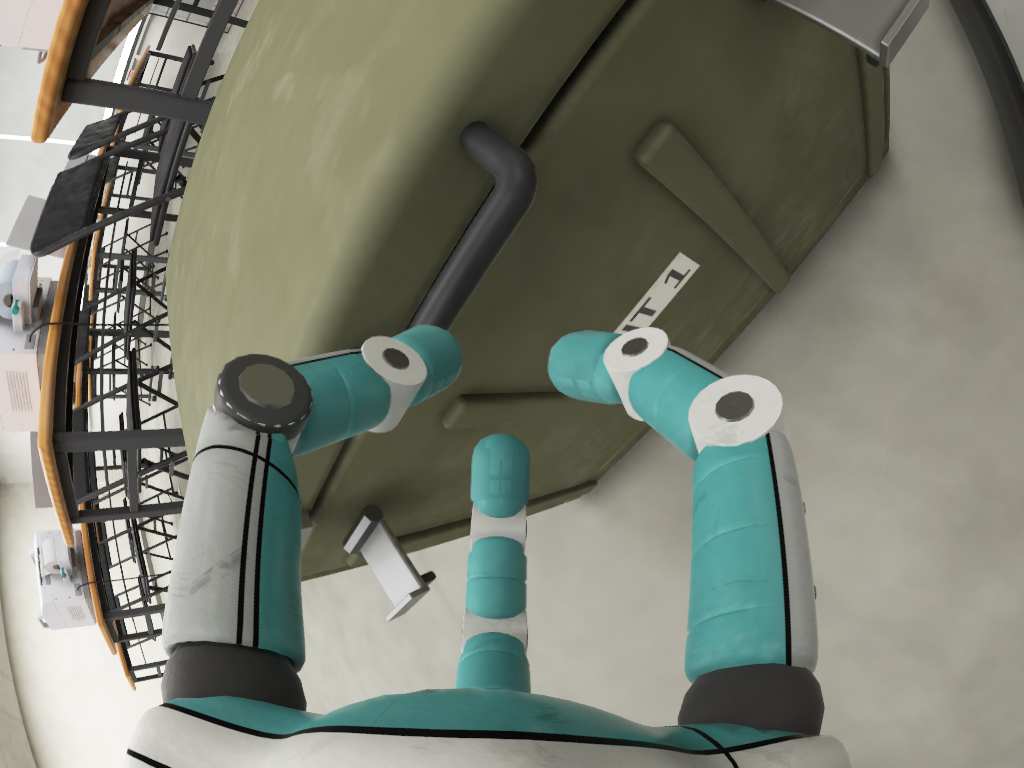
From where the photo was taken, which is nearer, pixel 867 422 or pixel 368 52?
pixel 368 52

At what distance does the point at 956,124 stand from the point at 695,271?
1.387ft

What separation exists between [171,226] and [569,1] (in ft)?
15.731

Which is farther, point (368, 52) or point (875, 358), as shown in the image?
point (875, 358)

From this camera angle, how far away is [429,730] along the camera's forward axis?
0.080 feet

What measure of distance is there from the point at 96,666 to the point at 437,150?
27.360 ft

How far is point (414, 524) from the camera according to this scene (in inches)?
14.75

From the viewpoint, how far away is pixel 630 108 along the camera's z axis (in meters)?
0.166

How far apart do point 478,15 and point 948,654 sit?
0.683 metres

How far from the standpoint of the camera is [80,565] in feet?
4.159

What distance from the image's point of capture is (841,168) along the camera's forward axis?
0.326m

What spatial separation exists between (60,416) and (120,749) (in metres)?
7.177

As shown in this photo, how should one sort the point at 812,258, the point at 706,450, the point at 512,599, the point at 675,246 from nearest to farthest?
the point at 706,450, the point at 512,599, the point at 675,246, the point at 812,258

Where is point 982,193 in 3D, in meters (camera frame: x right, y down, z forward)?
(0.503, -0.204, 0.299)

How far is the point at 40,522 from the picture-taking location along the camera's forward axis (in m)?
4.833

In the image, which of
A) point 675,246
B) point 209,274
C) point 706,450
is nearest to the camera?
point 706,450

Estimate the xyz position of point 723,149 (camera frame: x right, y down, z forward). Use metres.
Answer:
(0.115, -0.127, 0.219)

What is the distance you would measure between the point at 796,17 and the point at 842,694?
2.170 ft

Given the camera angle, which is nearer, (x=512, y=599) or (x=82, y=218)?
(x=512, y=599)

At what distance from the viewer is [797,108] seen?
22.3 cm

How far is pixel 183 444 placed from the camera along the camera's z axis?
3.034ft

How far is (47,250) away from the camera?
2.403 ft

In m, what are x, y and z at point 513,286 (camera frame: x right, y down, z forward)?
(0.001, -0.045, 0.216)
